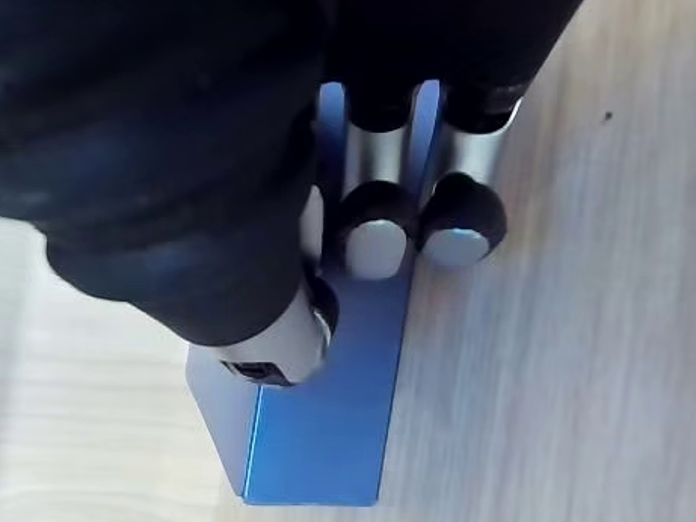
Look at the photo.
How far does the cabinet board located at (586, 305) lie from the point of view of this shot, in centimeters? About 9.8 centimeters.
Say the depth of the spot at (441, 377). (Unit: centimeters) It's 13.1 centimeters away.
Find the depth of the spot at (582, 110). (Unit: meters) Maybe 0.109 meters.
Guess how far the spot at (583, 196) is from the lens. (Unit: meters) 0.104 meters, roughly.
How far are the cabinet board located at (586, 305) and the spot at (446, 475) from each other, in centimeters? That's roughly 5.9 centimeters.
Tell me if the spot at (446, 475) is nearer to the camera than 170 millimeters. Yep
